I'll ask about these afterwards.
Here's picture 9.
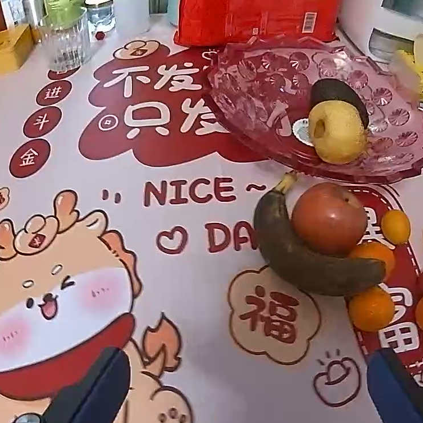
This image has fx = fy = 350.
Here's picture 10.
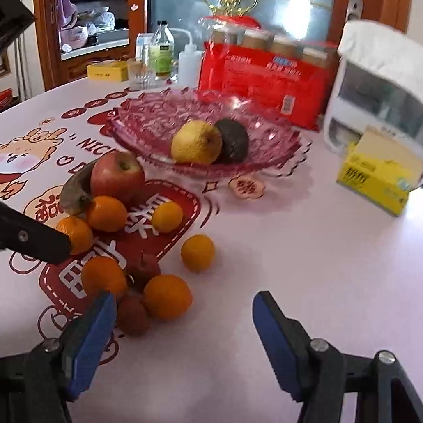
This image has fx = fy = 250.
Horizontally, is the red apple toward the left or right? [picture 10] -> Left
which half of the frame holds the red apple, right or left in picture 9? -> Right
